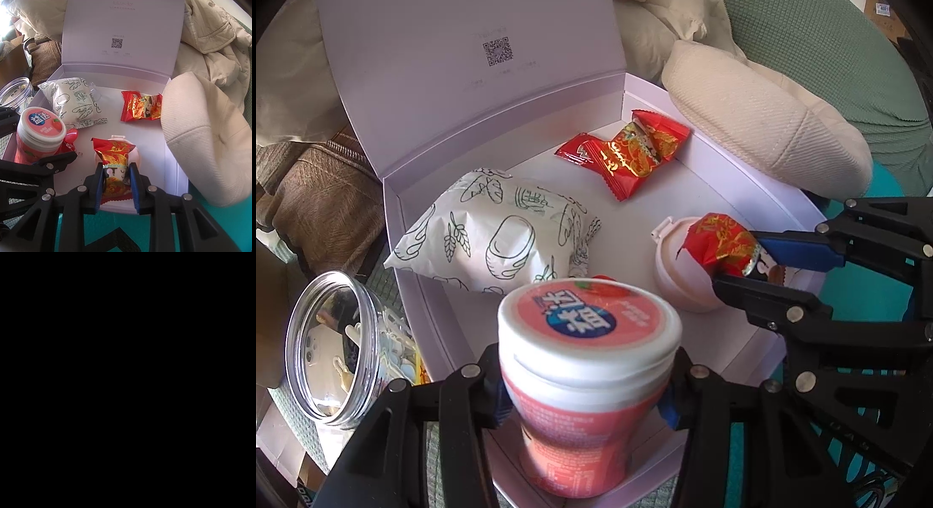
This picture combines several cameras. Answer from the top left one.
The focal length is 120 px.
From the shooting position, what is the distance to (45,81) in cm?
22.5

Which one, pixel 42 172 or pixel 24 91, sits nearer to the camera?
pixel 42 172

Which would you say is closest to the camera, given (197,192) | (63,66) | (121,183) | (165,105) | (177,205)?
(177,205)

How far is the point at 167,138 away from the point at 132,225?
0.12 metres

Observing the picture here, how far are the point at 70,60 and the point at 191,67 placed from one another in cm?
23.8

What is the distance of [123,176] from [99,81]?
19.5 cm

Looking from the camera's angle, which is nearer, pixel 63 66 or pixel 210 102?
pixel 210 102

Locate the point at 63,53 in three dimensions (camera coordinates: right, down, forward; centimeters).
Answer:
(-12.0, -14.8, 18.0)

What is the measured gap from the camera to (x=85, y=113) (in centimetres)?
15.6

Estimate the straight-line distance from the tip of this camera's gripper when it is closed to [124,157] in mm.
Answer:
27

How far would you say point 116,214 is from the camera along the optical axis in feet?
0.40

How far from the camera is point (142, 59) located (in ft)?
0.62

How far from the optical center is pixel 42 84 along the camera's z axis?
0.14 meters

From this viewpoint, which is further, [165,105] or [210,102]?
[210,102]

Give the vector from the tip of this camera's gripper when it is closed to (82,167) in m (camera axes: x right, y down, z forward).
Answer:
(-0.050, 0.011, 0.021)

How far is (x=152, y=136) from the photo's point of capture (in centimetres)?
18.9

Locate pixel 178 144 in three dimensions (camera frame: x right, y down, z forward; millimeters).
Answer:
(42, 14, 88)

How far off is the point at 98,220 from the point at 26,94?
0.21 meters

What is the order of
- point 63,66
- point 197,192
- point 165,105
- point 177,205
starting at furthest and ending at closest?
point 63,66, point 197,192, point 165,105, point 177,205

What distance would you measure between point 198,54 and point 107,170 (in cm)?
27.9

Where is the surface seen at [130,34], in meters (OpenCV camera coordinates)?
(0.011, -0.159, 0.162)

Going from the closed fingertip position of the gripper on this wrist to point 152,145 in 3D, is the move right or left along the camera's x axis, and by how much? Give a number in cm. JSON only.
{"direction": "right", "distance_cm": 5.2}

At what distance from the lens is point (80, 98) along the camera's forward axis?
15.3 cm

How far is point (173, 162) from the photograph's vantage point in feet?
0.47

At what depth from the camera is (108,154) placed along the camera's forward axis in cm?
10.6

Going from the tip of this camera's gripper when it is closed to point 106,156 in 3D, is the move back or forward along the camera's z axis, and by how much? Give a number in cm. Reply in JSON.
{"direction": "back", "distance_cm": 2.2}

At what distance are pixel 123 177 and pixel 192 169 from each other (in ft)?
0.20
